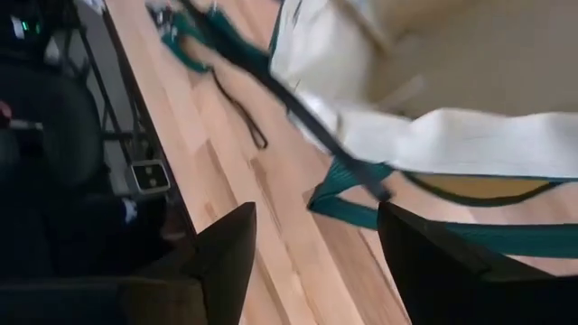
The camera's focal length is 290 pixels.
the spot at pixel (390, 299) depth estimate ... 0.268m.
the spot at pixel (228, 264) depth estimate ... 0.072m.
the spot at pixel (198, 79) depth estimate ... 0.380m.
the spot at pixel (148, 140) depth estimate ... 0.441m.
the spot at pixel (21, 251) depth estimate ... 1.242m.
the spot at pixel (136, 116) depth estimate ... 0.456m.
